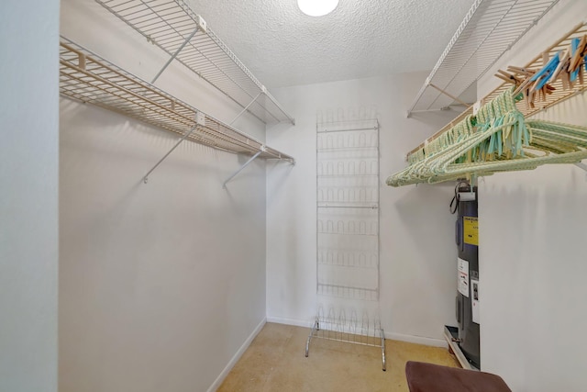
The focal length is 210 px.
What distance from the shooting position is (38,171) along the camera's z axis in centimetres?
37

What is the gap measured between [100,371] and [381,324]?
2258 millimetres

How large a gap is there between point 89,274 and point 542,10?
7.69ft

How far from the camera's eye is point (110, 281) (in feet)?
3.11

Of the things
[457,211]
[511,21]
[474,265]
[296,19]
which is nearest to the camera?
[511,21]

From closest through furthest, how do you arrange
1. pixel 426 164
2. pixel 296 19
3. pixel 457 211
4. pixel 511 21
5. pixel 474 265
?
pixel 426 164 → pixel 511 21 → pixel 296 19 → pixel 474 265 → pixel 457 211

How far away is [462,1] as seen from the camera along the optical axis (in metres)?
1.26

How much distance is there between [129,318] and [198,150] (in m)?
1.04

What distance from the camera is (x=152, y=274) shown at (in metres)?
1.15

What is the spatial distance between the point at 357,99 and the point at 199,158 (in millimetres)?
1724

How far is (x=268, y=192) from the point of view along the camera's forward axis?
2.54 meters

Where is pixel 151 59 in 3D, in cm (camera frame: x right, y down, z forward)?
(-77, -74, 114)

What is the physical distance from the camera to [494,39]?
1.21 m

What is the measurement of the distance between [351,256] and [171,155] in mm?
1914

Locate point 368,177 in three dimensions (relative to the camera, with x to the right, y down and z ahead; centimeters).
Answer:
(79, -19, 223)

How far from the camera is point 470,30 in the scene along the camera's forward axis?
44.7 inches

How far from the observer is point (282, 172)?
2492mm

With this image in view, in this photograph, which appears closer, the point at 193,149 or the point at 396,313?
the point at 193,149

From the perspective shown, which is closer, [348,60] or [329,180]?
[348,60]

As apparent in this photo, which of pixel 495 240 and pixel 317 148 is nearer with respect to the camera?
pixel 495 240

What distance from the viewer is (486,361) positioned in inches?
53.5

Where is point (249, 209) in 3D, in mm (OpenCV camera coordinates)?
(-453, 143, 2189)

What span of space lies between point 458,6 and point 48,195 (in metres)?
2.09
